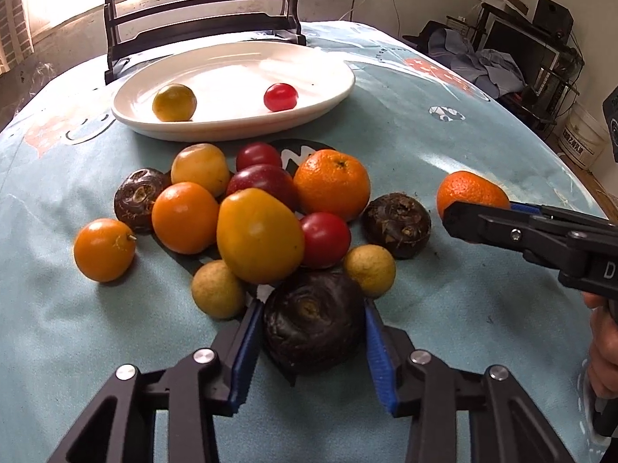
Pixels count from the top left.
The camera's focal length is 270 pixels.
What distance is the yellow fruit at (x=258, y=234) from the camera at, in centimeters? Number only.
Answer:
10
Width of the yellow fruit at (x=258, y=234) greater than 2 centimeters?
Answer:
Yes
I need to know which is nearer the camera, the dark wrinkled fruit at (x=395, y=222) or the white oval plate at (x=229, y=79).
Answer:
dark wrinkled fruit
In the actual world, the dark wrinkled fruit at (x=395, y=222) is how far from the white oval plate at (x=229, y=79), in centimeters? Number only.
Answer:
26
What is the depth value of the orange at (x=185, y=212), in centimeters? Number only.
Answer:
12
